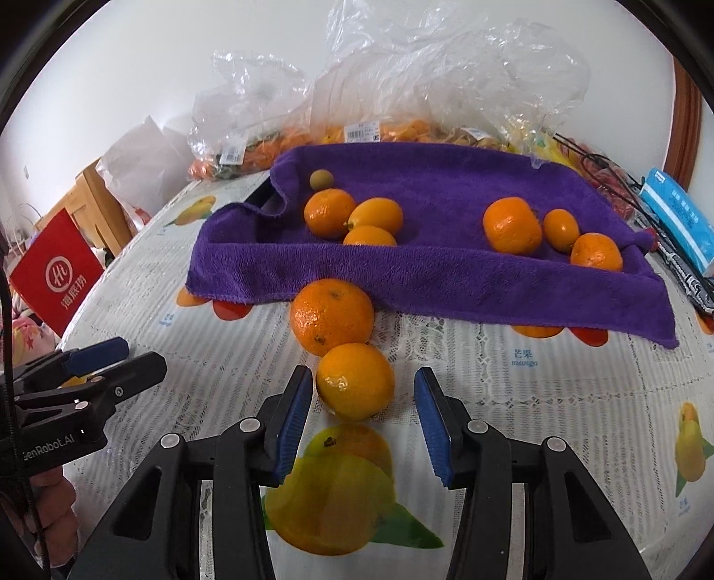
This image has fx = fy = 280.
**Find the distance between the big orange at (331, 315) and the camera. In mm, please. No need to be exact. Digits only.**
124

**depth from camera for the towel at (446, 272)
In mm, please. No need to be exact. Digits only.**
136

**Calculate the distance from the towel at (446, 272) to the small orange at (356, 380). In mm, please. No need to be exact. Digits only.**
72

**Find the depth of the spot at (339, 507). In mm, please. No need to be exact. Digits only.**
91

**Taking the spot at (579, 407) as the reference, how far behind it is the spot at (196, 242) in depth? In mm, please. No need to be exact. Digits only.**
69

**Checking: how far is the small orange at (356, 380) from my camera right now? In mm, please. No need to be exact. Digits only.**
105

